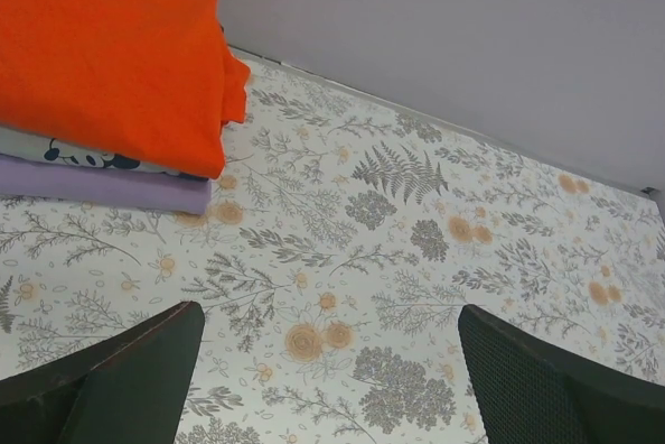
forward reach from fingertips to the bright orange-red cloth t-shirt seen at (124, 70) - 0.286 m
the lilac garment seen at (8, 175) from gripper fingertips - 0.373 m
sideways alignment to the bright orange-red cloth t-shirt - left: 0.181 m
